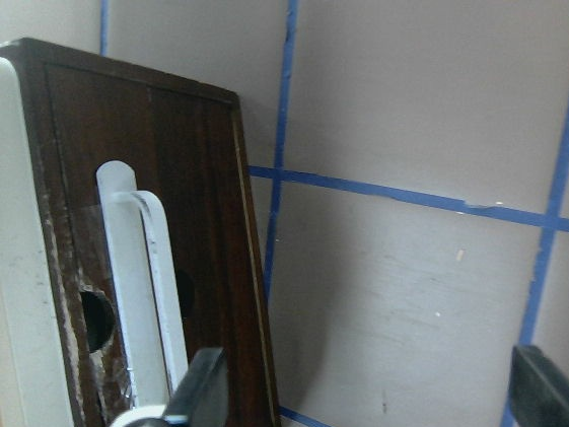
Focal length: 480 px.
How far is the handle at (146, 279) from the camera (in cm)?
30.7
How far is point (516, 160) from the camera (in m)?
0.353
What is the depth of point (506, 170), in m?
0.357
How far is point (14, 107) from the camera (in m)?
0.266
